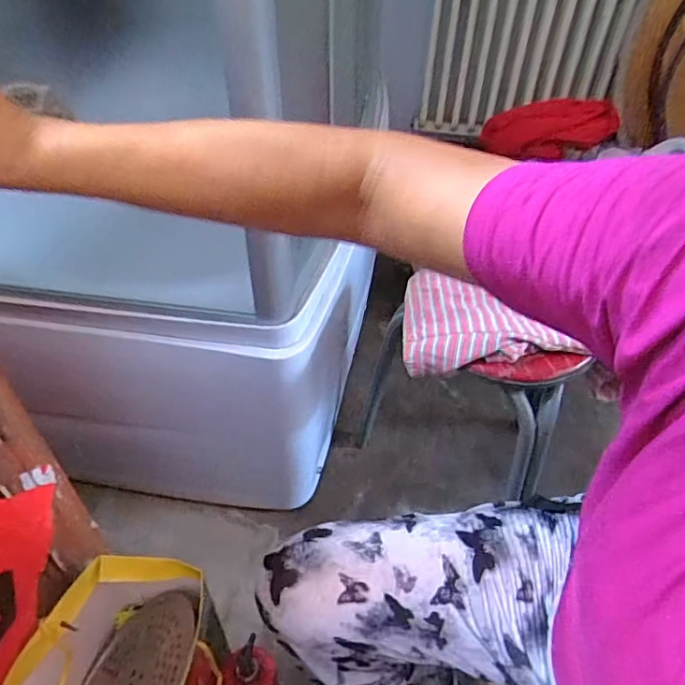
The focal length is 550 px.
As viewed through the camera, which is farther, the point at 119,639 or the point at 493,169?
the point at 119,639

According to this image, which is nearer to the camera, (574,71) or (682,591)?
(682,591)

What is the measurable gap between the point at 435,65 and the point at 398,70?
0.119 meters

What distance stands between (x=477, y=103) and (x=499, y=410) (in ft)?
3.623

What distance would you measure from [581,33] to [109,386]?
153.8 cm

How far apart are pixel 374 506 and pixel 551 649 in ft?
1.875

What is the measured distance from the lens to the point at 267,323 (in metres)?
0.762

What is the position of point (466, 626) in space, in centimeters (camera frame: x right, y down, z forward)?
(11.5, 26.3, 51.0)

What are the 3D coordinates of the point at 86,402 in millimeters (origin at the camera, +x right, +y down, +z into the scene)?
(-413, 97, 889)

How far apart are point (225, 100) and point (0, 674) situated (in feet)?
4.424

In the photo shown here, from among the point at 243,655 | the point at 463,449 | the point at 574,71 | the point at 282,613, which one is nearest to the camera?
the point at 282,613

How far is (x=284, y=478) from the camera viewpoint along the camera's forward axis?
0.998 meters

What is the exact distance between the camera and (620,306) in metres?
0.255

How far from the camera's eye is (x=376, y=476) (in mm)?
1106

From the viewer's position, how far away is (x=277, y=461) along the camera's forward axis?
3.159 feet

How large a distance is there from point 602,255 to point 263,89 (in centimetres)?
139.1

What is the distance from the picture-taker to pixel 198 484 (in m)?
1.002

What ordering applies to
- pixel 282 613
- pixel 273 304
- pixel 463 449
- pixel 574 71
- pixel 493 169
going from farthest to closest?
pixel 574 71, pixel 463 449, pixel 273 304, pixel 282 613, pixel 493 169

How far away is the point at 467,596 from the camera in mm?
512

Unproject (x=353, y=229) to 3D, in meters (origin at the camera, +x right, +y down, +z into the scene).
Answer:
(0.008, -0.082, 0.403)

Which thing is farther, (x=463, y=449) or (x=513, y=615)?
(x=463, y=449)

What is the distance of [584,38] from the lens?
153.7 centimetres

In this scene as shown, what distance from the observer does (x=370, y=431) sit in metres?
1.162
